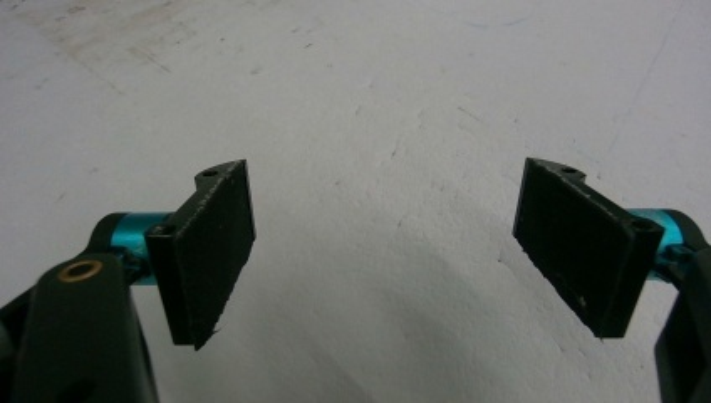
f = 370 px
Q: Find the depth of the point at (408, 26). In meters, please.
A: Approx. 0.202 m
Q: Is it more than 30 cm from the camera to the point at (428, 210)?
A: No
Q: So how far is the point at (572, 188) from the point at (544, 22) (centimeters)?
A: Approx. 17.4 cm
